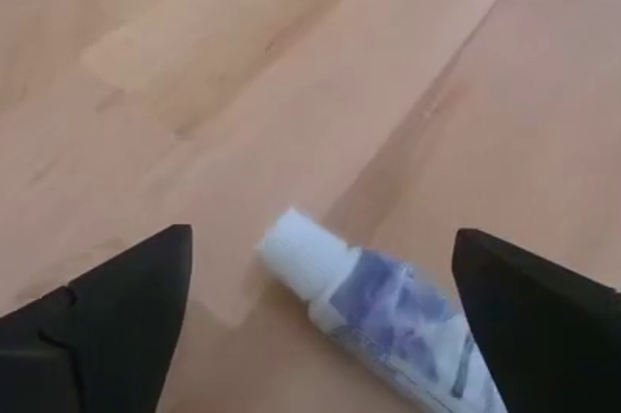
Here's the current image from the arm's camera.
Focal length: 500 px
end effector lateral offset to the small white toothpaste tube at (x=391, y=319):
14 mm to the right
